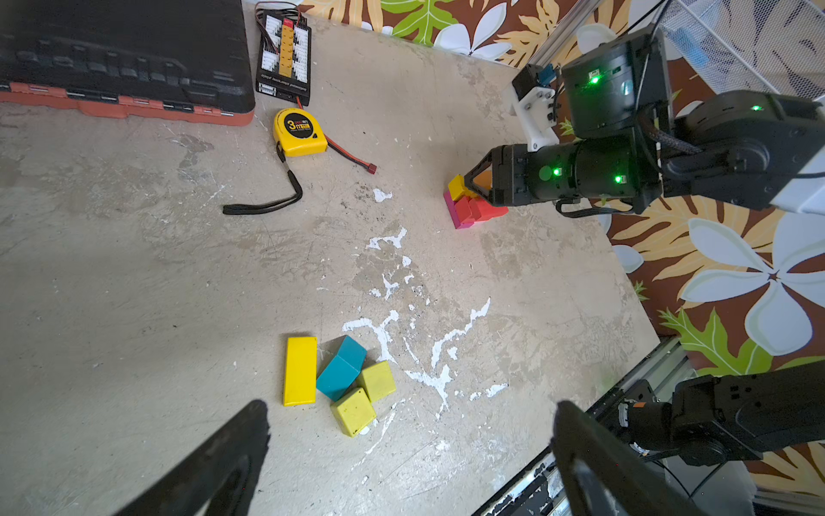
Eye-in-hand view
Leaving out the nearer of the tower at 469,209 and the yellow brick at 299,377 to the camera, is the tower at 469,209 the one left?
yes
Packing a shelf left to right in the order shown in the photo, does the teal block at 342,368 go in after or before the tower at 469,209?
before
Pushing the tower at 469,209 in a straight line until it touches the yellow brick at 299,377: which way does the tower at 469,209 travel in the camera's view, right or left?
left
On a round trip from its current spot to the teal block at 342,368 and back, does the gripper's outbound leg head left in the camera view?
yes
